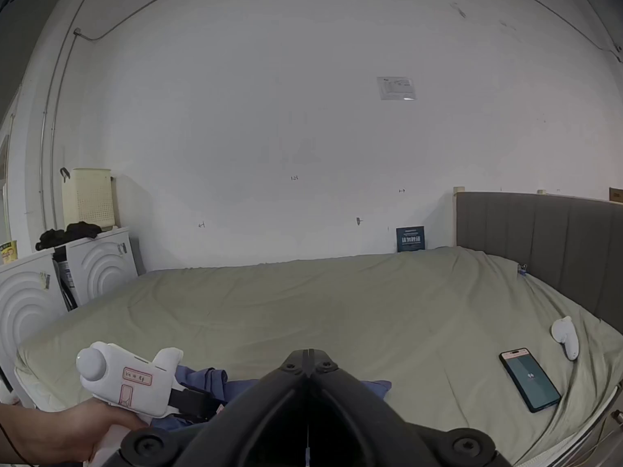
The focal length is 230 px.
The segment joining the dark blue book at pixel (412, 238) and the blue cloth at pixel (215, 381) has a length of 1272 millimeters.
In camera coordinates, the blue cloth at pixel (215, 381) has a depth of 363 millimeters.
